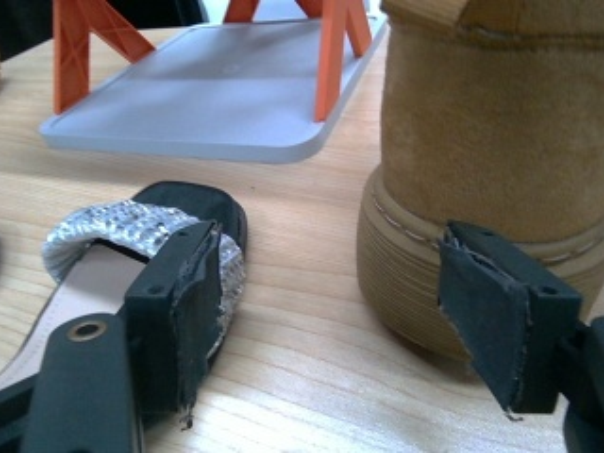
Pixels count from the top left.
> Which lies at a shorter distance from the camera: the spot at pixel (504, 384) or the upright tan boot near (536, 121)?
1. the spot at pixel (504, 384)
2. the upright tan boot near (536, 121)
1
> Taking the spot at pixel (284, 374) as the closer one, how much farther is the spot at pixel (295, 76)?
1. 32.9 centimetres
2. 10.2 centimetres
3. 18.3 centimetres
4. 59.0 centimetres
3
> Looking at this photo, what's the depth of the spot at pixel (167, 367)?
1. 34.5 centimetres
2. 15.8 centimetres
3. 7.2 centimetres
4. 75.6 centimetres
3
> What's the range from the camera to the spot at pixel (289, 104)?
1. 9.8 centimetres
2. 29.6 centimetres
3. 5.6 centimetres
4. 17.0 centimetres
2
